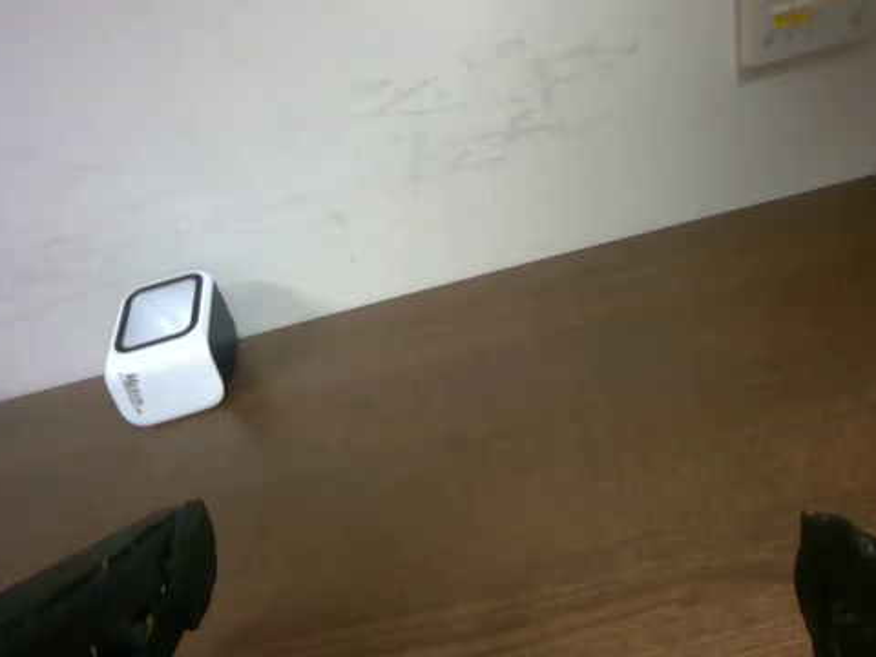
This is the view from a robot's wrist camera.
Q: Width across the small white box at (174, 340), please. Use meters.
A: I'd put it at 0.115 m.
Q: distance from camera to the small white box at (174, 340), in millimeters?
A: Looks like 500 mm.
